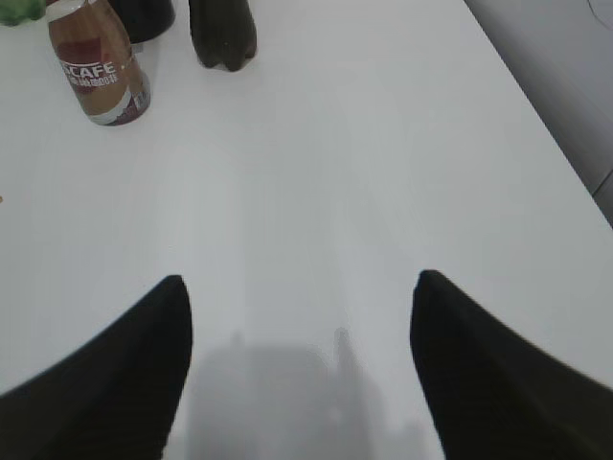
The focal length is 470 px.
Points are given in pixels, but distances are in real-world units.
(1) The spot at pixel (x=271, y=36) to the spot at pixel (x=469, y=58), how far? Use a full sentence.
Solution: The distance of the spot at pixel (x=271, y=36) from the spot at pixel (x=469, y=58) is about 18.4 centimetres.
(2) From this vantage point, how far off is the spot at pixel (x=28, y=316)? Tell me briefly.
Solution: The depth of the spot at pixel (x=28, y=316) is 28.3 centimetres.
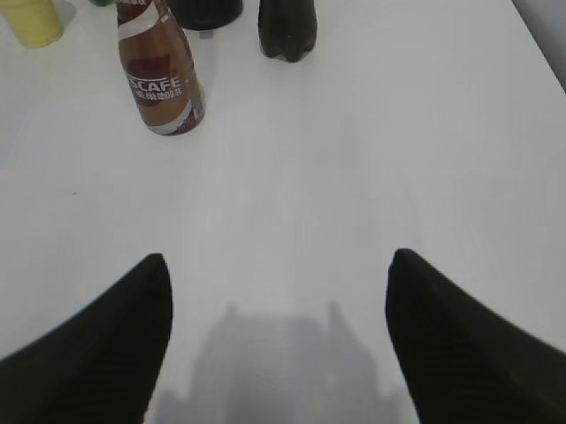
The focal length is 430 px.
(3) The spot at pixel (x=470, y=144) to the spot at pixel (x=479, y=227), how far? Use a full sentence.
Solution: The distance of the spot at pixel (x=470, y=144) from the spot at pixel (x=479, y=227) is about 7.8 centimetres.
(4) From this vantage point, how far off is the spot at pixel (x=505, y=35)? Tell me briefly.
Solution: The depth of the spot at pixel (x=505, y=35) is 42.6 centimetres.
